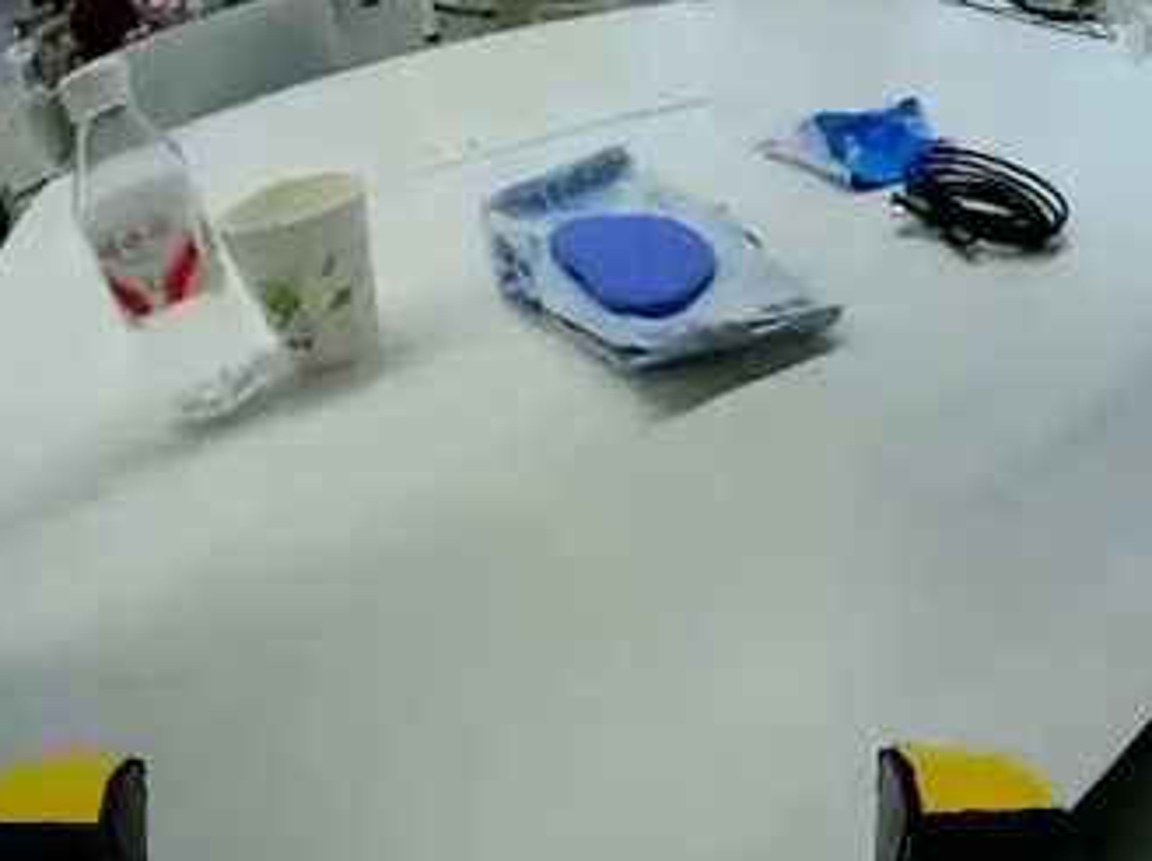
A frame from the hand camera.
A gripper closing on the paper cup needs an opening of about 6 cm.
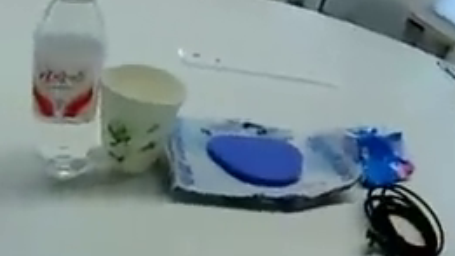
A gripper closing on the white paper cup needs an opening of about 6 cm.
